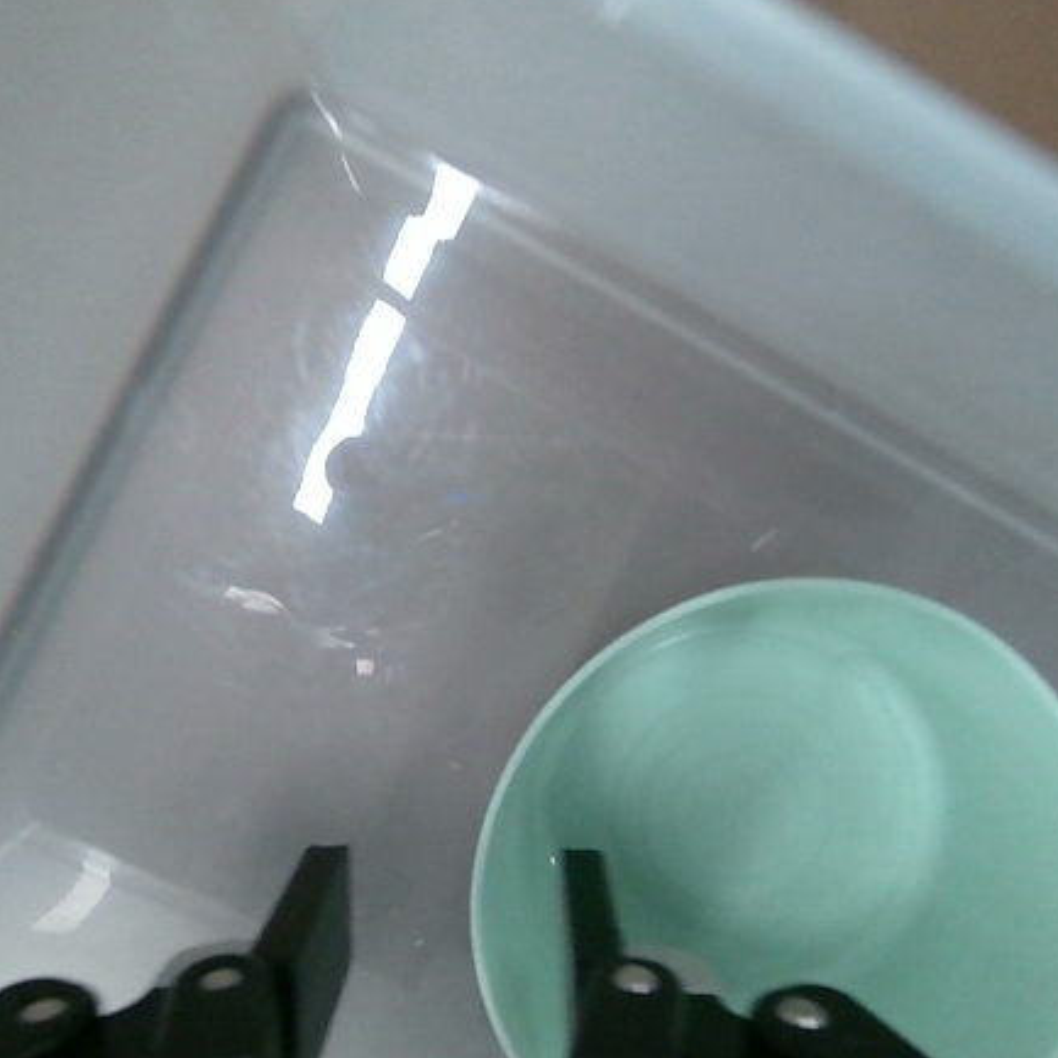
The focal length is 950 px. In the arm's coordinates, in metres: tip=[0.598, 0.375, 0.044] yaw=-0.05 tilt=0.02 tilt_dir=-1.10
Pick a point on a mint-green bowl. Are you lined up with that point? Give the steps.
Mint-green bowl: pixel (824, 827)
Where the gripper would land: (465, 796)
Offset right in the image ≈ 0.080 m
Offset up in the image ≈ -0.008 m
Image right, in the arm's axes = (cos(yaw), sin(yaw)) = (cos(-0.05), sin(-0.05)) = (0.999, -0.050)
Image up, in the arm's axes = (-sin(yaw), cos(yaw)) = (0.050, 0.999)
Move = offset right · image right + offset up · image up = 0.080 · (0.999, -0.050) + (-0.008) · (0.050, 0.999) = (0.080, -0.012) m
New position = tip + move = (0.598, 0.375) + (0.080, -0.012) = (0.678, 0.363) m
Length of the move = √(0.080² + (-0.012)²) = 0.081 m
Lined up (within 0.02 m)? 0.081 ≥ 0.02, so no
